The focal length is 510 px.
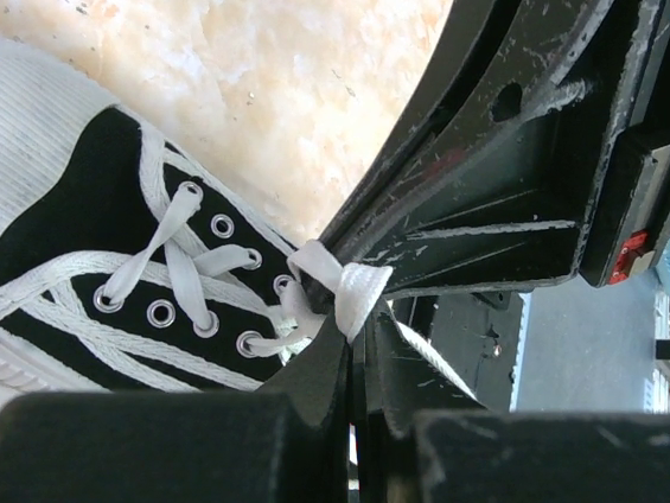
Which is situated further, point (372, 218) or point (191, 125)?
point (191, 125)

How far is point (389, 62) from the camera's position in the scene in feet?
1.142

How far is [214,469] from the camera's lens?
3.1 centimetres

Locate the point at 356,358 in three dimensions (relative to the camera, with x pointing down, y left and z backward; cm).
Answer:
(2.1, -0.4, -9.9)

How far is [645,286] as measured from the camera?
2.323ft

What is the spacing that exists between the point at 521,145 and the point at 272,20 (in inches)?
7.61

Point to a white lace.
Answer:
(355, 290)

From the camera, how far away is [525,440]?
0.104ft

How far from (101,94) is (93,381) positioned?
91mm

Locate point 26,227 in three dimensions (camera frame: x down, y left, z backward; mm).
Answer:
(-7, 87, -149)

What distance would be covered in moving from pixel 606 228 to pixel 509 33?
0.058 m

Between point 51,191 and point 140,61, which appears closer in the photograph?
point 51,191

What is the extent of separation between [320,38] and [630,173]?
0.226 m

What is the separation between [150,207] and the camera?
167 mm

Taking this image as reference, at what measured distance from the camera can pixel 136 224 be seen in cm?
16.6

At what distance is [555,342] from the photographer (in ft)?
1.567

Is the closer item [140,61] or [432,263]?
[432,263]

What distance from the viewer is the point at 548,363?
0.462 meters
